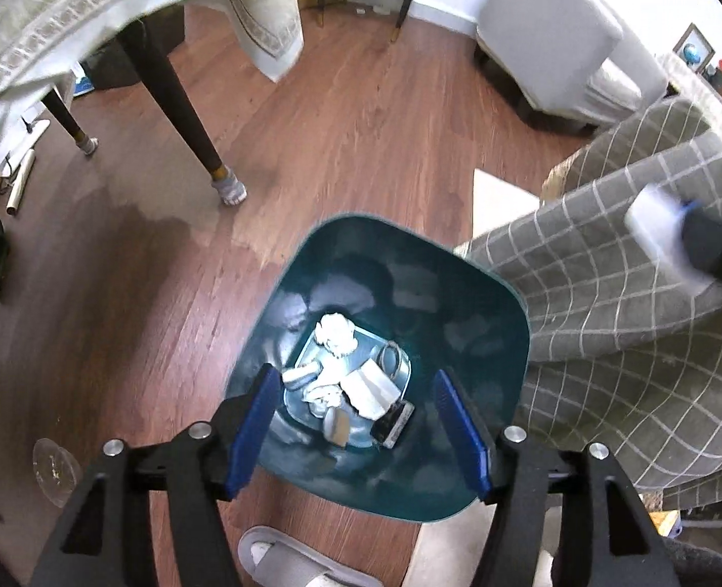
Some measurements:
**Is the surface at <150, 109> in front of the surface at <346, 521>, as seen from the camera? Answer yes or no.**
no

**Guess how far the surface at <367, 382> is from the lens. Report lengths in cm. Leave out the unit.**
44.4

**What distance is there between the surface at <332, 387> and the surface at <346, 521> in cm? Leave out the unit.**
23.7

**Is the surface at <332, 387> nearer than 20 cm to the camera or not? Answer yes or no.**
no

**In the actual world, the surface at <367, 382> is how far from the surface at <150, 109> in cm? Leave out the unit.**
91.3

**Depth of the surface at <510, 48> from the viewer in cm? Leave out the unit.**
71.1

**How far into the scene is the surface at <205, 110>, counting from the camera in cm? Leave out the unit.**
63.9

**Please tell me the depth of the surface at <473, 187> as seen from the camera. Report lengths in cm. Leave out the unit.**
68.2

